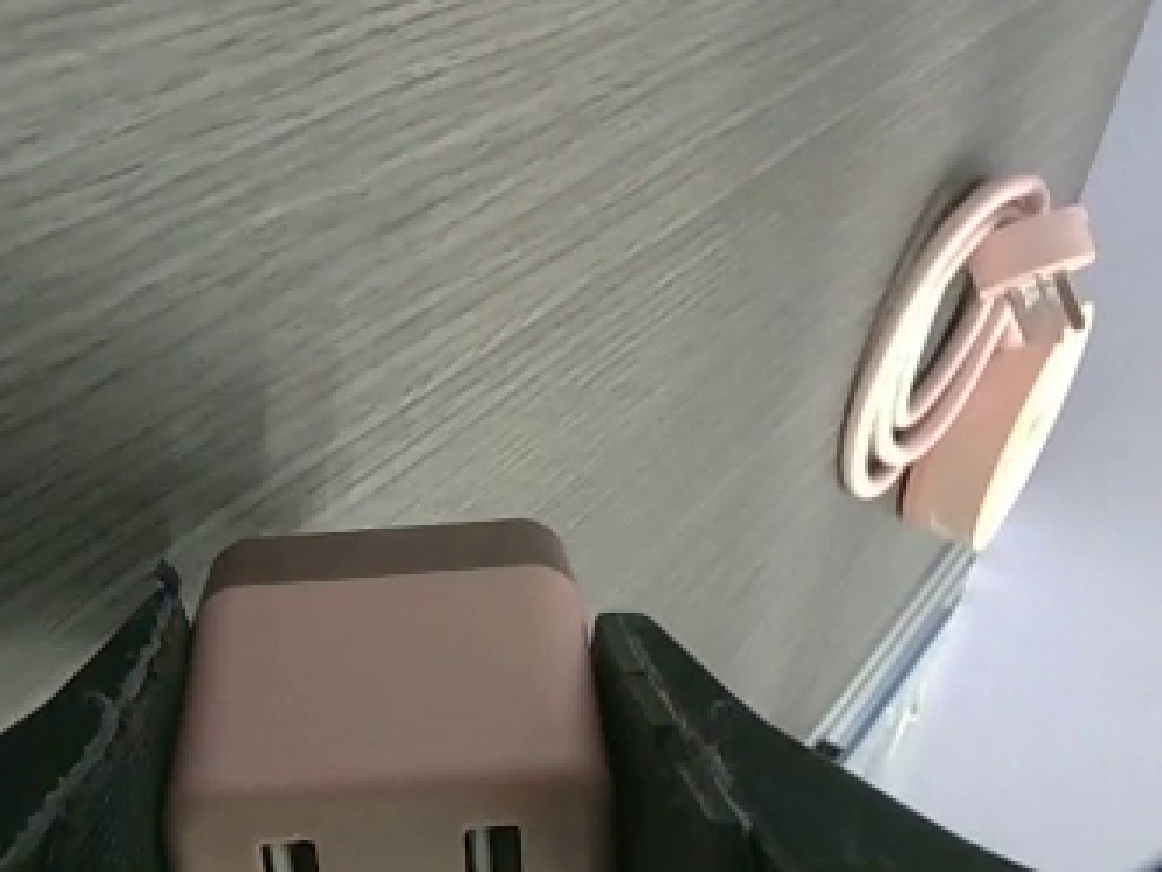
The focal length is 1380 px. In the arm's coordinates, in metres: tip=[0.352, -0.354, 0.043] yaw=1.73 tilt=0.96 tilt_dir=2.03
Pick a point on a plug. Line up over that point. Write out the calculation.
Plug: at (390, 793)
Going straight down, the gripper lands at: (222, 522)
Offset right in the picture ≈ -0.028 m (measured parallel to the ground, though from here the point appears right of the landing spot)
Offset up in the picture ≈ 0.013 m (measured parallel to the ground, though from here the point appears below the landing spot)
Picture right, in the arm's axes = (cos(yaw), sin(yaw)) = (cos(1.73), sin(1.73)) = (-0.159, 0.987)
Picture up, in the arm's axes = (-sin(yaw), cos(yaw)) = (-0.987, -0.159)
Move = offset right × picture right + offset up × picture up = -0.028 × (-0.159, 0.987) + 0.013 × (-0.987, -0.159) = (-0.008, -0.030) m
New position = tip + move = (0.352, -0.354) + (-0.008, -0.030) = (0.344, -0.384) m
Length of the move = √((-0.008)² + (-0.030)²) = 0.031 m
Lined up to begin with (within 0.02 m)? 0.031 ≥ 0.02, so no
